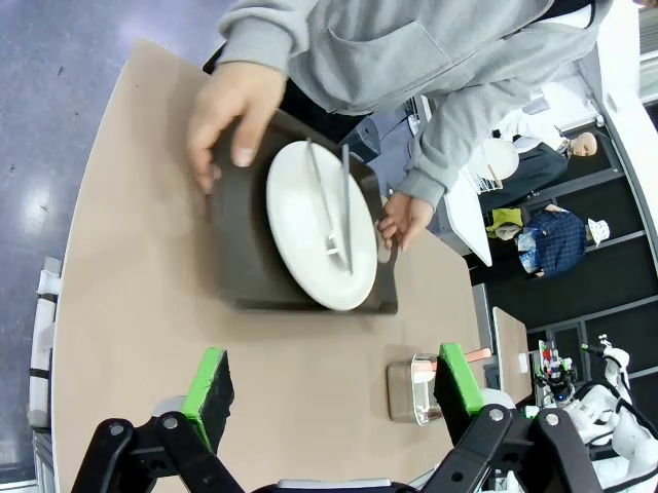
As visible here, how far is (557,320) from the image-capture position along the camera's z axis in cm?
410.3

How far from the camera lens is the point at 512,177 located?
228.7 cm

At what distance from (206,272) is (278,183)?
0.158 metres

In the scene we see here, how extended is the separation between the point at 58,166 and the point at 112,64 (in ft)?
1.727

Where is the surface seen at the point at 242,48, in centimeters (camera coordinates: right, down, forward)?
(-9.2, -21.8, 35.2)

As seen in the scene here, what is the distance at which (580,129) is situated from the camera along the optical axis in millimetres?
3682

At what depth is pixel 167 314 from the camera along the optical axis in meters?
0.336

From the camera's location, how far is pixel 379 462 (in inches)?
21.36

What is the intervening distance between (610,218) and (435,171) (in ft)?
15.087

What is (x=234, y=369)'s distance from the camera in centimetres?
38.4

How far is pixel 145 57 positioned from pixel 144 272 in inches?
10.83

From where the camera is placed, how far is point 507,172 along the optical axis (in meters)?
2.099

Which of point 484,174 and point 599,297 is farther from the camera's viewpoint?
point 599,297

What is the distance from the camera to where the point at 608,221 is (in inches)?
147.81

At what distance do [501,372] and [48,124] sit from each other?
237.8 centimetres

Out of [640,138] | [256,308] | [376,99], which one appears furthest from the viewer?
[640,138]

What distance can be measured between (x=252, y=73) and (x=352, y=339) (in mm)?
408

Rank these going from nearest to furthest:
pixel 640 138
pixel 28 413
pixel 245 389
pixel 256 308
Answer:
1. pixel 245 389
2. pixel 256 308
3. pixel 28 413
4. pixel 640 138

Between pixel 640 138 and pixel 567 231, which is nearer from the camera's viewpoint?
pixel 567 231

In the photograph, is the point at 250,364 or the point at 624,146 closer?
the point at 250,364

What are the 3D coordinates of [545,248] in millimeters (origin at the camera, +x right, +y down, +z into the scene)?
(1897, -36, 2878)

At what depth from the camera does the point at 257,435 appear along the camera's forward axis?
0.378 m

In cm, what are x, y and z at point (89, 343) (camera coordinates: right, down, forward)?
(-20.2, 7.8, 26.5)
